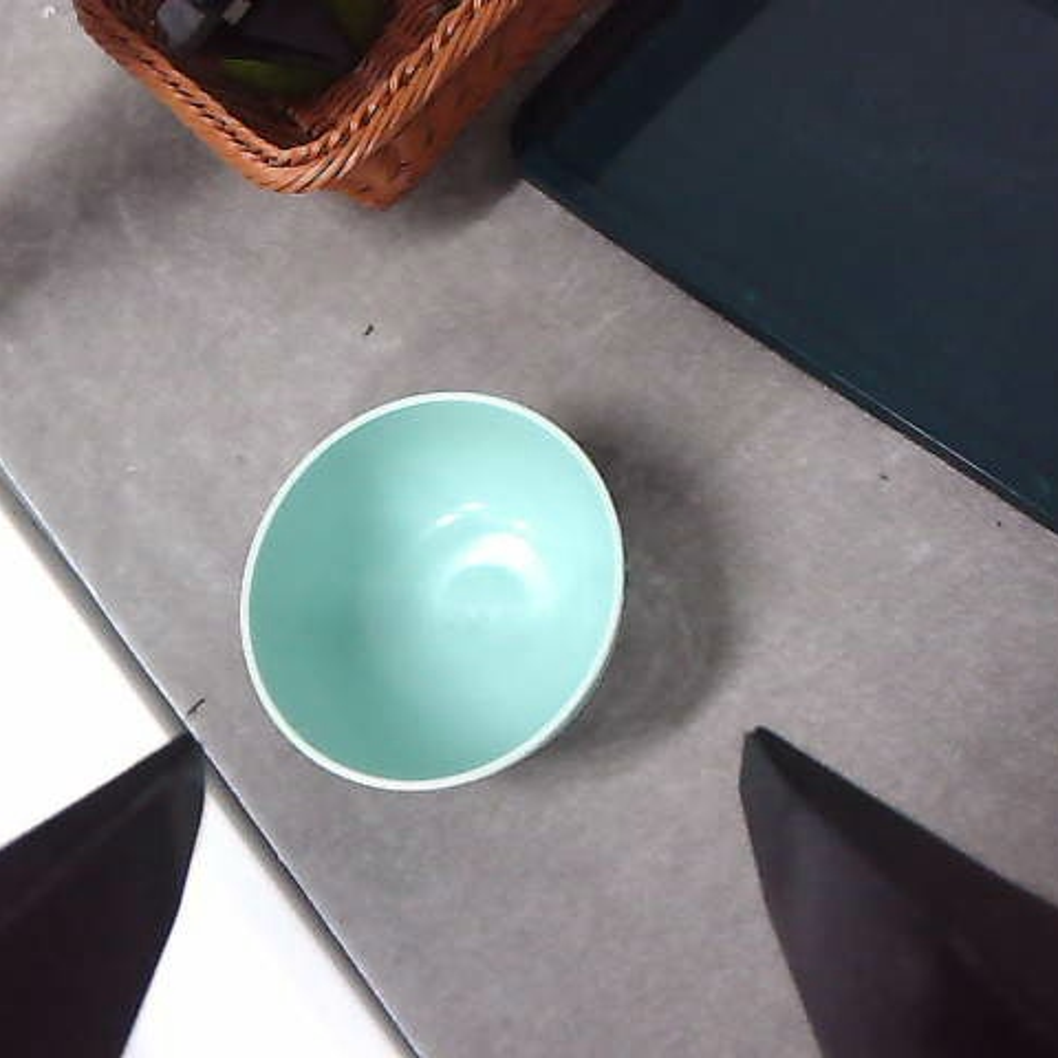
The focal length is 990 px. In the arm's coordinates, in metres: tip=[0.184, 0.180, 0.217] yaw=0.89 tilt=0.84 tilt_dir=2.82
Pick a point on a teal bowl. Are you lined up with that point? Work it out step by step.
Teal bowl: pixel (437, 571)
Going straight down, the gripper lands at: (712, 872)
Error right in the image ≈ -0.087 m
Error up in the image ≈ 0.101 m
Image right, in the arm's axes = (cos(yaw), sin(yaw)) = (cos(0.89), sin(0.89)) = (0.629, 0.777)
Image up, in the arm's axes = (-sin(yaw), cos(yaw)) = (-0.777, 0.629)
Move = error right · image right + error up · image up = -0.087 · (0.629, 0.777) + 0.101 · (-0.777, 0.629) = (-0.133, -0.004) m
Goal = tip + move = (0.184, 0.180) + (-0.133, -0.004) = (0.051, 0.176) m
Length of the move = √((-0.133)² + (-0.004)²) = 0.133 m
Lined up (within 0.02 m)? 0.133 ≥ 0.02, so no
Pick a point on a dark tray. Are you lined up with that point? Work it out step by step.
Dark tray: pixel (907, 188)
Going straight down, the gripper lands at: (712, 872)
Error right in the image ≈ 0.083 m
Error up in the image ≈ 0.218 m
Image right, in the arm's axes = (cos(yaw), sin(yaw)) = (cos(0.89), sin(0.89)) = (0.629, 0.777)
Image up, in the arm's axes = (-sin(yaw), cos(yaw)) = (-0.777, 0.629)
Move = error right · image right + error up · image up = 0.083 · (0.629, 0.777) + 0.218 · (-0.777, 0.629) = (-0.117, 0.202) m
Goal = tip + move = (0.184, 0.180) + (-0.117, 0.202) = (0.067, 0.382) m
Length of the move = √((-0.117)² + 0.202²) = 0.233 m
Lined up (within 0.02 m)? 0.233 ≥ 0.02, so no
